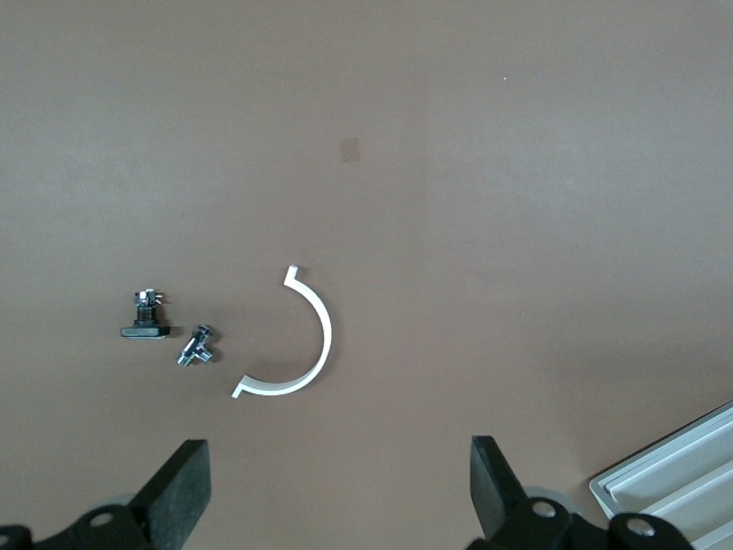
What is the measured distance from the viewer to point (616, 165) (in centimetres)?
57.0

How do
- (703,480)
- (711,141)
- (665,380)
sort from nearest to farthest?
1. (703,480)
2. (711,141)
3. (665,380)

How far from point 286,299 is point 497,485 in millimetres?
502

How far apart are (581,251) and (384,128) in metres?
0.30

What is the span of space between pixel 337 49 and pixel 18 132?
427 mm

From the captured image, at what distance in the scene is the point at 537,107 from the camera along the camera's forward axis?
1.844ft

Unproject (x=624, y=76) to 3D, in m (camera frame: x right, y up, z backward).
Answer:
(0.322, 0.257, -0.556)

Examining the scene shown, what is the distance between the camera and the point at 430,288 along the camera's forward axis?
1.945ft

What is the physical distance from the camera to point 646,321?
0.59 meters

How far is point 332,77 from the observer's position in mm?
560

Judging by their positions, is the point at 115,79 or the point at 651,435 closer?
the point at 115,79

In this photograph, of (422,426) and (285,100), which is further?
(422,426)

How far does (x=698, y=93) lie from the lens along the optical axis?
1.828 ft

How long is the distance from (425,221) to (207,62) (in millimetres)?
343

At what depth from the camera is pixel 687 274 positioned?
586 millimetres

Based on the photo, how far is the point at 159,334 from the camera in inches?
23.04

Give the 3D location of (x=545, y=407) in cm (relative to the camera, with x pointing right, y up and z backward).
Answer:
(24.3, -17.6, -61.0)

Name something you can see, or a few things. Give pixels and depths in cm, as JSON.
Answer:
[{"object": "cabinet", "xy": [676, 481], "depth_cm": 59.0}]
